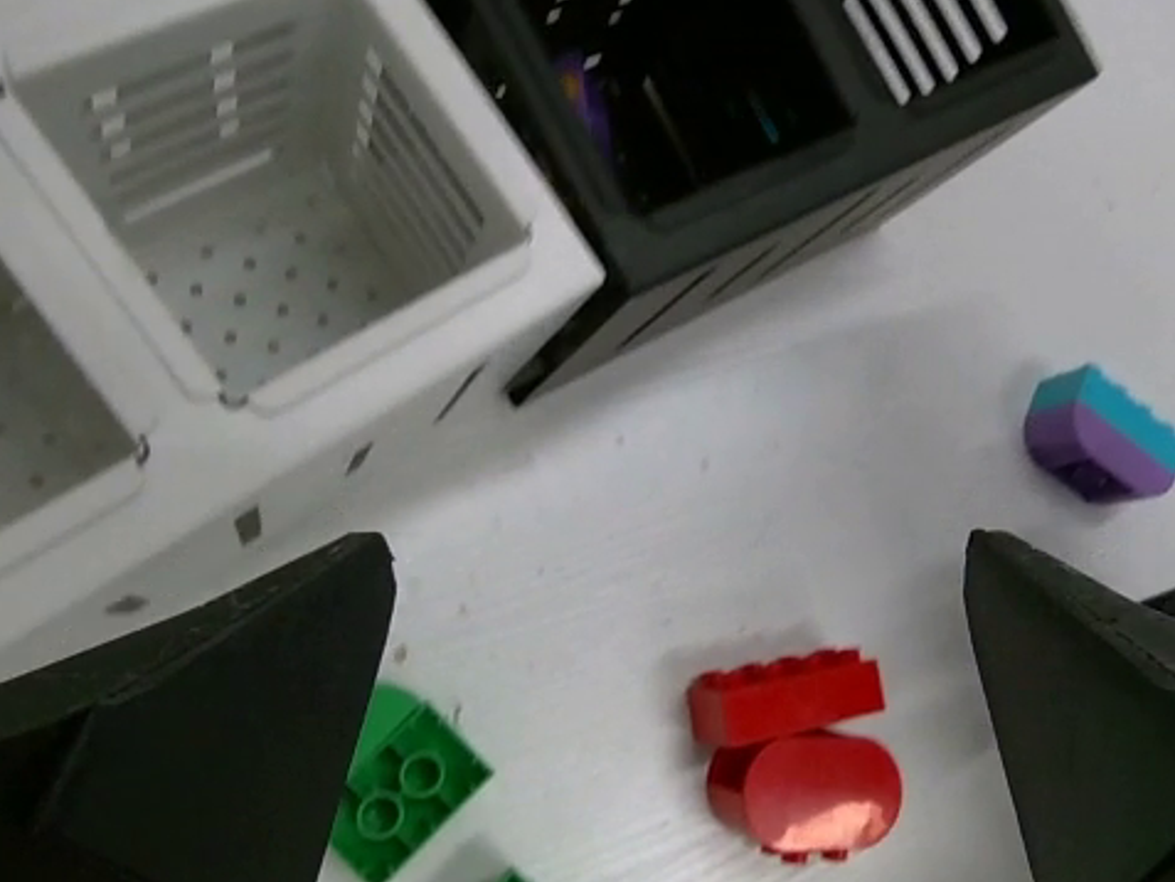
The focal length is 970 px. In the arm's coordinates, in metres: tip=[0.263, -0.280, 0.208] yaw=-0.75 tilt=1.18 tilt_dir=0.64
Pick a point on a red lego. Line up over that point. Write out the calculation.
Red lego: pixel (759, 703)
Where the gripper would land: (458, 631)
Offset right in the image ≈ 0.098 m
Offset up in the image ≈ -0.024 m
Image right, in the arm's axes = (cos(yaw), sin(yaw)) = (cos(-0.75), sin(-0.75)) = (0.732, -0.682)
Image up, in the arm's axes = (-sin(yaw), cos(yaw)) = (0.682, 0.732)
Move = offset right × image right + offset up × image up = 0.098 × (0.732, -0.682) + (-0.024) × (0.682, 0.732) = (0.055, -0.084) m
New position = tip + move = (0.263, -0.280) + (0.055, -0.084) = (0.318, -0.364) m
Length of the move = √(0.055² + (-0.084)²) = 0.100 m
Already lined up (within 0.02 m)? 0.100 ≥ 0.02, so no
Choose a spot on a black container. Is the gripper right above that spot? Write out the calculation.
Black container: pixel (742, 45)
Where the gripper would land: (458, 631)
Offset right in the image ≈ 0.055 m
Offset up in the image ≈ 0.166 m
Image right, in the arm's axes = (cos(yaw), sin(yaw)) = (cos(-0.75), sin(-0.75)) = (0.732, -0.682)
Image up, in the arm's axes = (-sin(yaw), cos(yaw)) = (0.682, 0.732)
Move = offset right × image right + offset up × image up = 0.055 × (0.732, -0.682) + 0.166 × (0.682, 0.732) = (0.153, 0.084) m
New position = tip + move = (0.263, -0.280) + (0.153, 0.084) = (0.416, -0.196) m
Length of the move = √(0.153² + 0.084²) = 0.175 m
Lined up (within 0.02 m)? 0.175 ≥ 0.02, so no
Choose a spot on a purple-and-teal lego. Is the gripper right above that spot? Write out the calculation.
Purple-and-teal lego: pixel (1092, 434)
Where the gripper would land: (458, 631)
Offset right in the image ≈ 0.256 m
Offset up in the image ≈ 0.085 m
Image right, in the arm's axes = (cos(yaw), sin(yaw)) = (cos(-0.75), sin(-0.75)) = (0.732, -0.682)
Image up, in the arm's axes = (-sin(yaw), cos(yaw)) = (0.682, 0.732)
Move = offset right × image right + offset up × image up = 0.256 × (0.732, -0.682) + 0.085 × (0.682, 0.732) = (0.245, -0.112) m
New position = tip + move = (0.263, -0.280) + (0.245, -0.112) = (0.508, -0.392) m
Length of the move = √(0.245² + (-0.112)²) = 0.269 m
Lined up (within 0.02 m)? 0.269 ≥ 0.02, so no
